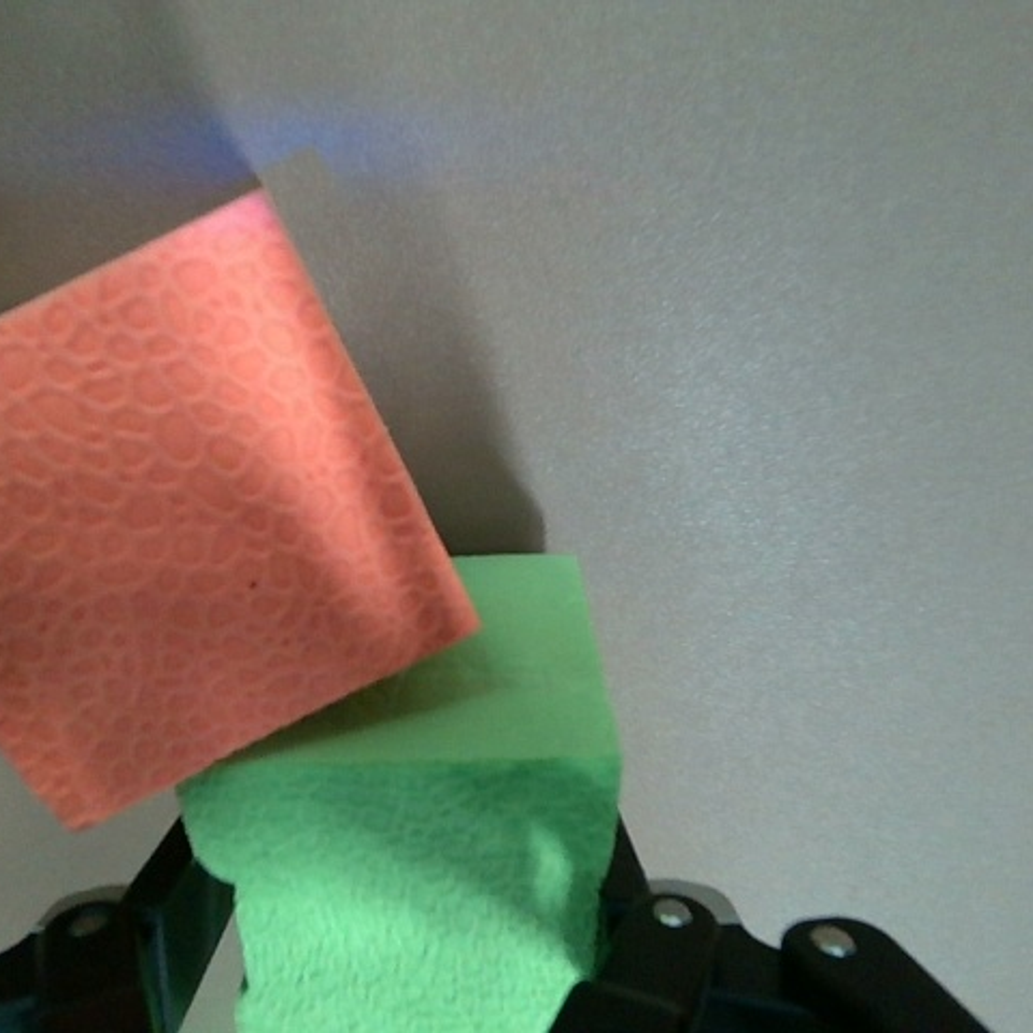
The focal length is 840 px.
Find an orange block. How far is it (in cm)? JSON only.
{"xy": [130, 506], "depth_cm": 9.4}
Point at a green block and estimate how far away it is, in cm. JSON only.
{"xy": [412, 844], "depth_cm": 11.7}
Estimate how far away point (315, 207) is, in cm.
14.6
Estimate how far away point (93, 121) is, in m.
0.139
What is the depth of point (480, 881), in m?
0.119
